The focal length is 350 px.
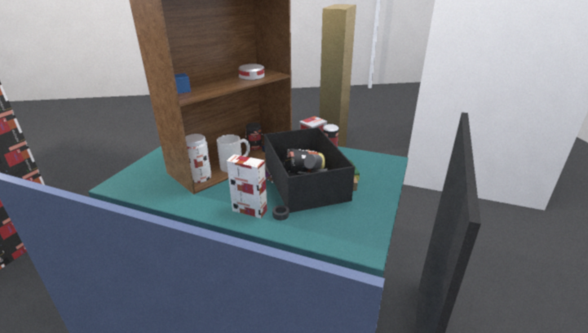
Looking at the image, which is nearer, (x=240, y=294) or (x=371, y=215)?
(x=240, y=294)

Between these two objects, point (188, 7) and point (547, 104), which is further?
point (547, 104)

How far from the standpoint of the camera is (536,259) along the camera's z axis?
1.699 m

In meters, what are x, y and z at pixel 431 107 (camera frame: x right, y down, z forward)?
(0.779, -0.337, 1.993)

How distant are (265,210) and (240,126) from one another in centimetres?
47.4

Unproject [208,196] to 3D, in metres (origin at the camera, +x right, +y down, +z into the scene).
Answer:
(-0.269, 0.093, 1.086)

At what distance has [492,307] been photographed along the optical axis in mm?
1465

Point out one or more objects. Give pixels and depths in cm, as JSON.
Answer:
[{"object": "can", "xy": [251, 72], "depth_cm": 112.9}, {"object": "mug", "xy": [229, 148], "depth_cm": 115.5}, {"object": "box", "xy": [247, 185], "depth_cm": 94.8}]

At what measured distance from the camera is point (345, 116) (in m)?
2.553

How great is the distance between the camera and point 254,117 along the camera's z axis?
1394 mm

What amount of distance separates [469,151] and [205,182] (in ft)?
2.590

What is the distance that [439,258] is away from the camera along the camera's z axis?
101.1 centimetres

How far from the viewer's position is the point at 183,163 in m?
1.063

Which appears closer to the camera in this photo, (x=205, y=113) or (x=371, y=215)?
(x=371, y=215)

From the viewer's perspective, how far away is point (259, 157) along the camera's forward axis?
50.98 inches

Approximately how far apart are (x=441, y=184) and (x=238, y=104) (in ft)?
4.832

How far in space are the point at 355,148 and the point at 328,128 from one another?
159.1cm

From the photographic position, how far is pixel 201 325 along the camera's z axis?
809 millimetres
